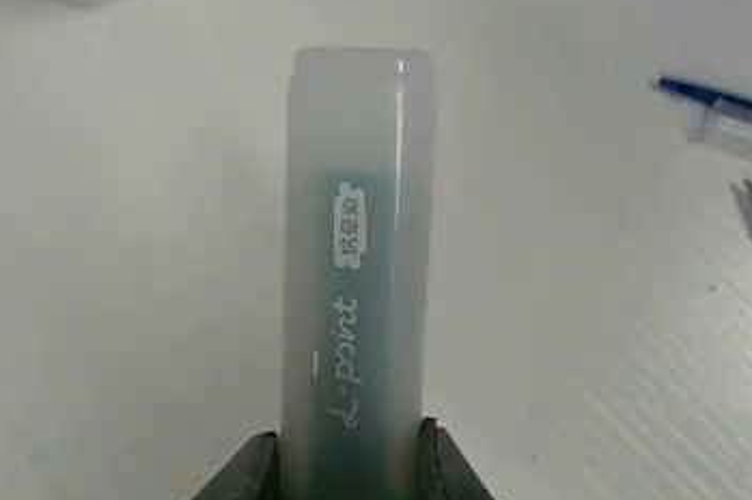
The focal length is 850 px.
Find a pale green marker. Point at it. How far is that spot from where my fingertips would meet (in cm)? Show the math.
Where the fingertips would meet: pixel (351, 451), depth ≈ 14.9 cm
Pale green marker: pixel (360, 108), depth ≈ 11.6 cm
Forward = object depth − fingertip depth = 11.6 − 14.9 = -3.3 cm
Right of the fingertips ≈ 0.2 cm
Down from the fingertips ≈ -5.1 cm
Straight-line distance = √(forward² + right² + down²) = √((-3.3)² + 0.2² + (-5.1)²) = 6.1 cm
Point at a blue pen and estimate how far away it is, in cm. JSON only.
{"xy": [748, 123], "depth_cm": 21.3}
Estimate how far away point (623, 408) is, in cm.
21.9
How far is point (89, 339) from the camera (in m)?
0.243
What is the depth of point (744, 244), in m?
0.214
